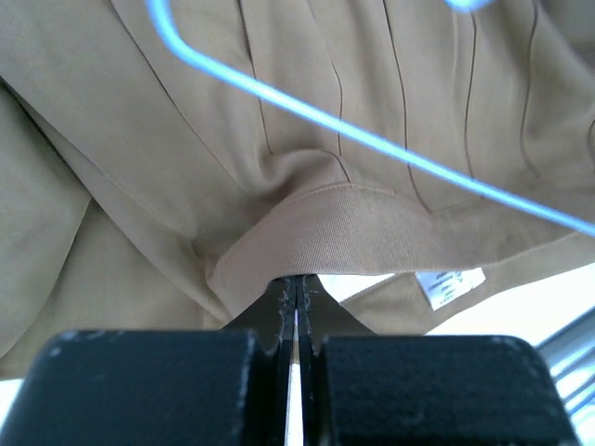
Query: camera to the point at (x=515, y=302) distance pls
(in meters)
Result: about 0.299 meters
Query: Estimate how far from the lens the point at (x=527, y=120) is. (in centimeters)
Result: about 23.3 centimeters
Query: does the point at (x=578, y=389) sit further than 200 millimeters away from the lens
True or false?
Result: true
